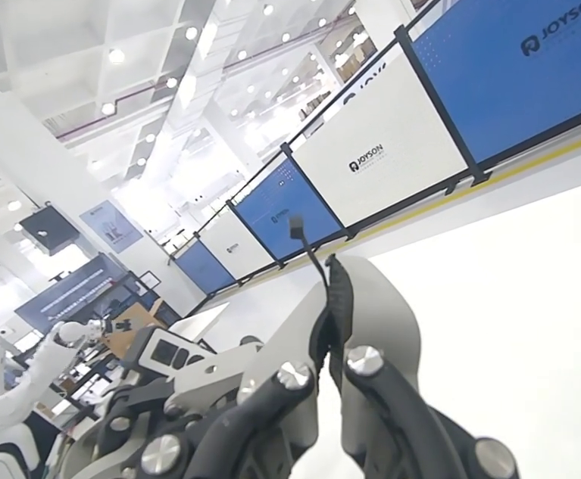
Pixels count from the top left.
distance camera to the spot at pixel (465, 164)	2.3 meters
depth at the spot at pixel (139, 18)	4.5 meters
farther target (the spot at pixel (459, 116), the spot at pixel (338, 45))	The spot at pixel (338, 45)
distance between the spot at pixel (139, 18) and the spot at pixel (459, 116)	4.0 meters
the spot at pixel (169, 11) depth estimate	4.7 meters
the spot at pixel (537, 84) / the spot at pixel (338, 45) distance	5.0 meters
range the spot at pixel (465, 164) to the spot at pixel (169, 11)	4.1 meters
